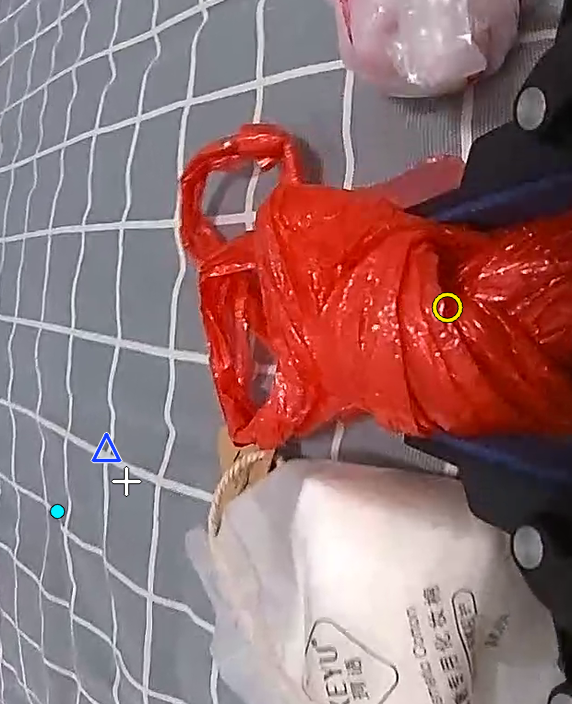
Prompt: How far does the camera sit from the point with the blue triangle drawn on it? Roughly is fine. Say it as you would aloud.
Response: nine inches

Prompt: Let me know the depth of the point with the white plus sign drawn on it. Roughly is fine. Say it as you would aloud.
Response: nine inches

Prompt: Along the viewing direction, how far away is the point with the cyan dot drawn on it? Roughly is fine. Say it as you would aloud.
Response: eleven inches

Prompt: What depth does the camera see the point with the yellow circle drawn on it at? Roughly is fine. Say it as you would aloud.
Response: four inches

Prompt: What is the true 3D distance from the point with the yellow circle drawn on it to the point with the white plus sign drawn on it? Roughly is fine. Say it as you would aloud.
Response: seven inches

